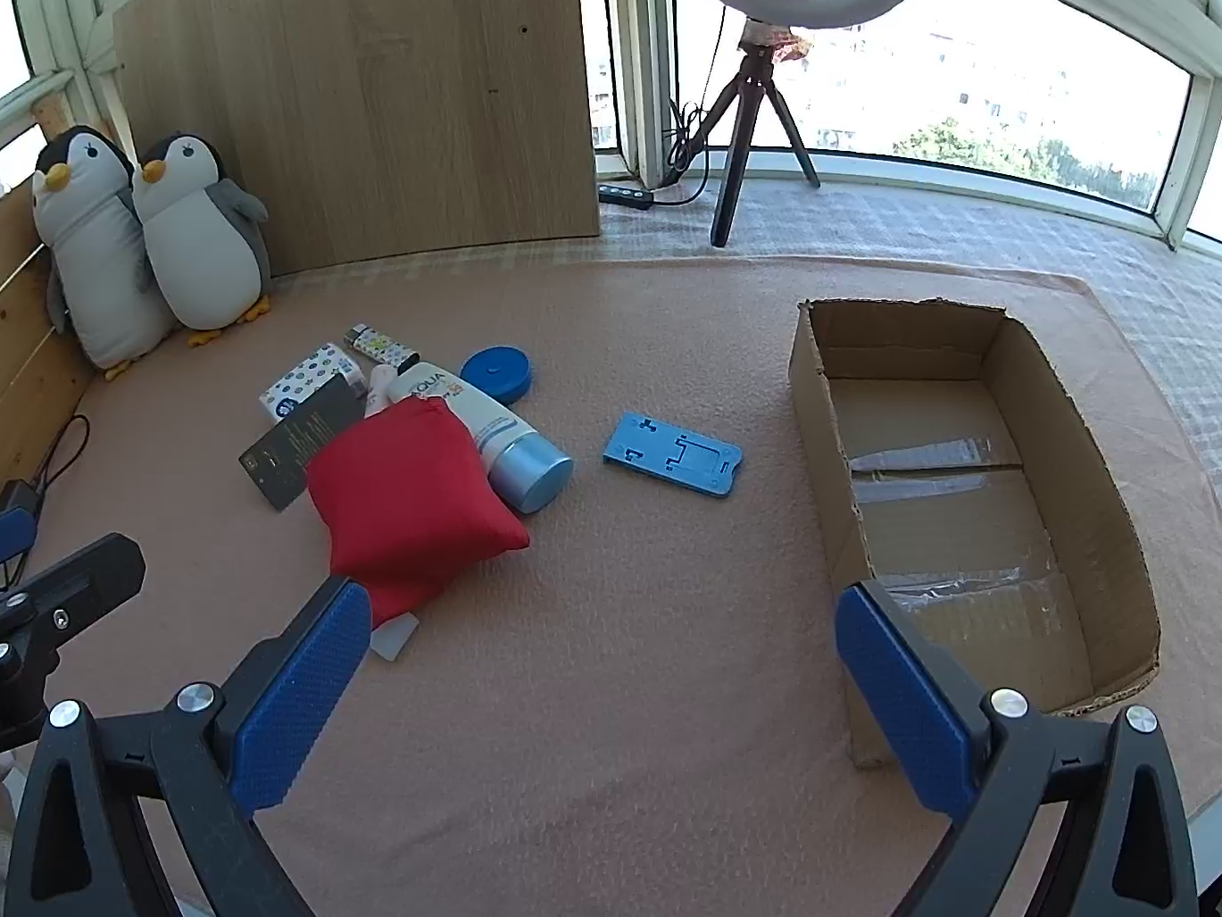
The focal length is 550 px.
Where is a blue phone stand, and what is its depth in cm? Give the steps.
Location: (671, 454)
Edges: (611, 434), (735, 475)
Size in pixels = √((735 - 611)² + (475 - 434)²) = 131 px
Physical size ≈ 7.7 cm
Distance = focal length × physical size / size in pixels = 550 × 7.7 / 131 = 32.3 cm
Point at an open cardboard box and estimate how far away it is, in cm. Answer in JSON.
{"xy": [1072, 428], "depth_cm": 23.9}
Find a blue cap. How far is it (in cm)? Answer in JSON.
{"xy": [531, 474], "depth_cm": 29.4}
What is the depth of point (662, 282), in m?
0.441
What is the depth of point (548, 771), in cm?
21.3
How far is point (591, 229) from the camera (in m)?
0.498
